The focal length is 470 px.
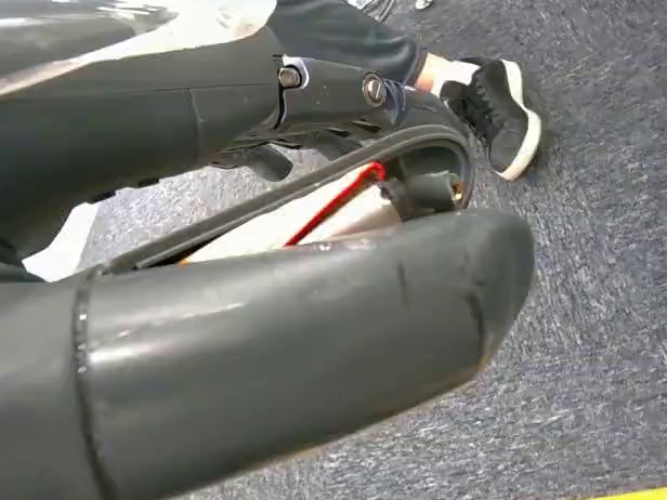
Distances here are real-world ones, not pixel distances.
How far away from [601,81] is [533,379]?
0.49 m

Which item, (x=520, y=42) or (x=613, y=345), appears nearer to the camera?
(x=613, y=345)

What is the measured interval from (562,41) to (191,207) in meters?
0.99

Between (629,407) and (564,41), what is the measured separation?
0.62 meters

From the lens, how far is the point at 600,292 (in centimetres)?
59.7

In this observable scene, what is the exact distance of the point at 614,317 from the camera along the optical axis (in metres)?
0.57

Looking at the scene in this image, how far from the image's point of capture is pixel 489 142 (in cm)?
74.2

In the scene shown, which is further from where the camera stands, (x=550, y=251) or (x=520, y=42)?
(x=520, y=42)

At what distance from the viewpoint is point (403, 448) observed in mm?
657

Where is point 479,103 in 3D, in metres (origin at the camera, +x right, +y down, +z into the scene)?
(0.237, -0.238, 0.747)

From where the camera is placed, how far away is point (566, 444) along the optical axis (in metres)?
0.54

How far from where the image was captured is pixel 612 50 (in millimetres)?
743

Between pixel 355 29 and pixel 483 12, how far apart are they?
1.213ft

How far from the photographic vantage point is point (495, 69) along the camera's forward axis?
2.503 ft

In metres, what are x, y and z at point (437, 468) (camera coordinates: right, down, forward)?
(0.141, 0.295, 0.618)

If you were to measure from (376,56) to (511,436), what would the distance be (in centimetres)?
60.5

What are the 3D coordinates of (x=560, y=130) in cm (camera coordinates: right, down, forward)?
(36.5, -19.3, 73.5)

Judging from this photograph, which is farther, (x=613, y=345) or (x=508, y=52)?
(x=508, y=52)

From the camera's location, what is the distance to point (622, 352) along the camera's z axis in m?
0.55

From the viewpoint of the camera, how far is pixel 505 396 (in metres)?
0.61

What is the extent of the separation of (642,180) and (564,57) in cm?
28.9
